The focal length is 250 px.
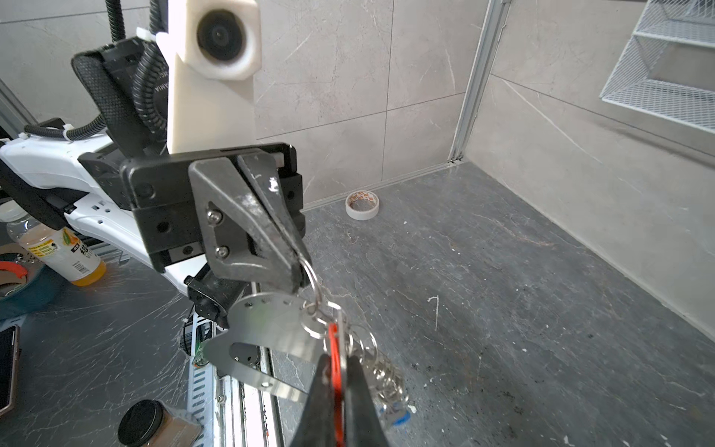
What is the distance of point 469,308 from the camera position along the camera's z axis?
479 millimetres

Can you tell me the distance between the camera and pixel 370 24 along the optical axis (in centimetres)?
56.0

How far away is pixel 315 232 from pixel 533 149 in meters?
0.596

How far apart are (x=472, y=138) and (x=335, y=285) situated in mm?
652

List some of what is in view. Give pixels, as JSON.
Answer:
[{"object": "blue tag", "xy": [399, 415]}, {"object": "keyring", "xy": [271, 329]}, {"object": "small ring", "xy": [315, 284]}]

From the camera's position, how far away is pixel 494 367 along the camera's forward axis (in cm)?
40.9

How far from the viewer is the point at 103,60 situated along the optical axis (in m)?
0.154

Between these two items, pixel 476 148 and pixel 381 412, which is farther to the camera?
pixel 476 148

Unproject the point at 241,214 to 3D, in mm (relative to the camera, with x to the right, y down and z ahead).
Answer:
(-47, -4, 118)

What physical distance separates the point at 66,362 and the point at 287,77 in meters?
0.669

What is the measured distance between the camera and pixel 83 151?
0.266m

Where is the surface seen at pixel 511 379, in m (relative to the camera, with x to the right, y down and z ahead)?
(0.270, 0.231, 0.396)

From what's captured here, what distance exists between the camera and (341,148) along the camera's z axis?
2.360 feet

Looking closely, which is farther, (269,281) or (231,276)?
(231,276)

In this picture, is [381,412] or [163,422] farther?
[163,422]

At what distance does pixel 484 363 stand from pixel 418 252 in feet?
0.761

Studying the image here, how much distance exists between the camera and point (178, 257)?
0.158 m

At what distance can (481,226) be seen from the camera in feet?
2.032
